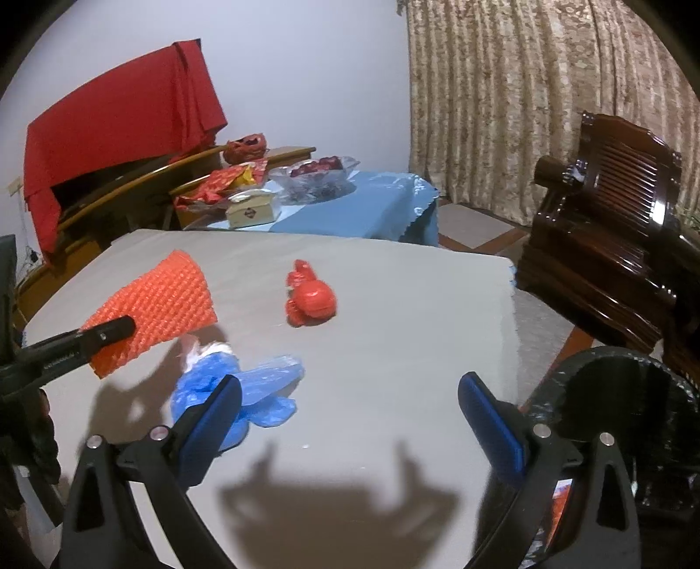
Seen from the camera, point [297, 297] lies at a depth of 0.30 metres.
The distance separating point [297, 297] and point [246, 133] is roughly 1.69 metres.
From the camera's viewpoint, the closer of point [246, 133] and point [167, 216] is point [167, 216].
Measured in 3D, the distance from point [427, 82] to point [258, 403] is 2.59 metres.
